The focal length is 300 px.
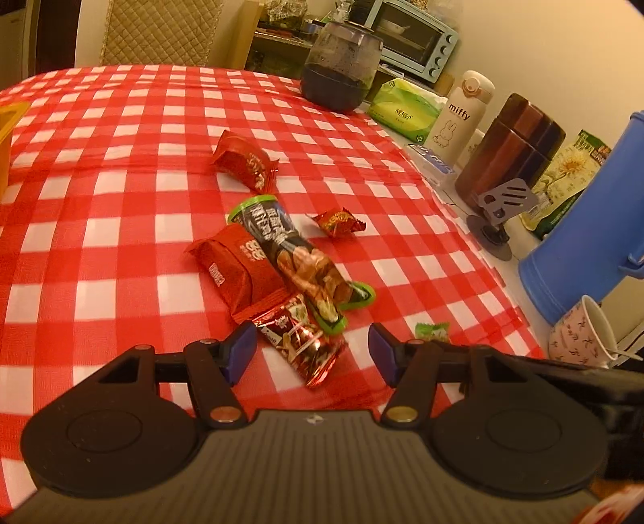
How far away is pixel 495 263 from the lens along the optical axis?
333 millimetres

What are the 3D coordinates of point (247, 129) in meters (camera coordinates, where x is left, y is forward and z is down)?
(0.080, 0.335, -0.150)

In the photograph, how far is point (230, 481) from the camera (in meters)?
0.040

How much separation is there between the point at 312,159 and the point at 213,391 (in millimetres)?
297

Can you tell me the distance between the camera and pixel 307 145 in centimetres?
35.2

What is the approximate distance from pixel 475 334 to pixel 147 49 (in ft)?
3.941

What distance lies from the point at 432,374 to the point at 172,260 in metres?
0.166

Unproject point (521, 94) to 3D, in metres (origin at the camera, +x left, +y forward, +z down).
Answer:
(-0.761, 0.787, -0.585)

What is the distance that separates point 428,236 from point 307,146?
0.178 meters

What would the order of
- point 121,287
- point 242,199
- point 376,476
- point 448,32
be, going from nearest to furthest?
point 376,476 < point 121,287 < point 242,199 < point 448,32

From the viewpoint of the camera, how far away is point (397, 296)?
0.750 ft

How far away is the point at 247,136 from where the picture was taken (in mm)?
319

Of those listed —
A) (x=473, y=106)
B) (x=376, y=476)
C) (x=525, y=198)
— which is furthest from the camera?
(x=473, y=106)

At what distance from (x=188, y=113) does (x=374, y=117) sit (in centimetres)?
37.6

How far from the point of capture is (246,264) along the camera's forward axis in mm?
171

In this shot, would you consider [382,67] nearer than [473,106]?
No

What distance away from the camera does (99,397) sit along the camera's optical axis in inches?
2.17

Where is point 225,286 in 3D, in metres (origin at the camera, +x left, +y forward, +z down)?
(0.052, 0.170, 0.019)

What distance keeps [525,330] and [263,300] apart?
0.899ft

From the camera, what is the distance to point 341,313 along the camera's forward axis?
20.0 centimetres

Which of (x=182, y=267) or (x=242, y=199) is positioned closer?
(x=182, y=267)

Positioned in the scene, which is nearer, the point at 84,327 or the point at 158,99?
the point at 84,327

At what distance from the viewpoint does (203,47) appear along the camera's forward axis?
0.843 meters
